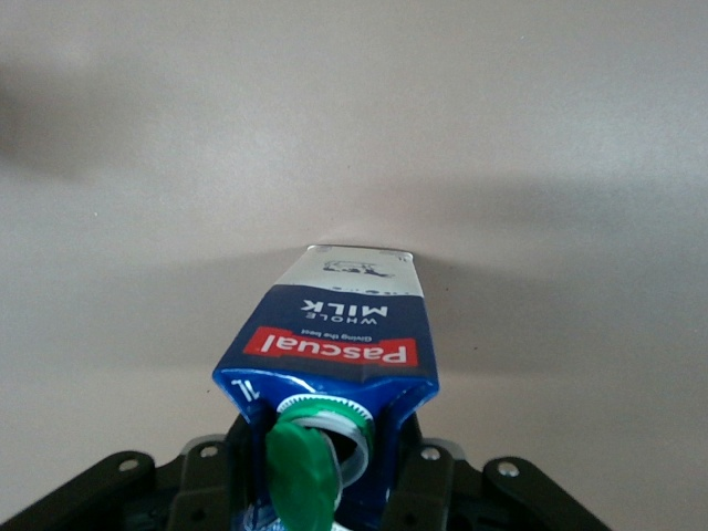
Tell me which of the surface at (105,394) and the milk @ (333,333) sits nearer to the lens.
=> the milk @ (333,333)
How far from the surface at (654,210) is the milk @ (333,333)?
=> 10.7 inches
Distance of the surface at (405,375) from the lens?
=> 5.0 inches
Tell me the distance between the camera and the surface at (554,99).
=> 11.3 inches
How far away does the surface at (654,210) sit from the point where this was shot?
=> 11.8 inches
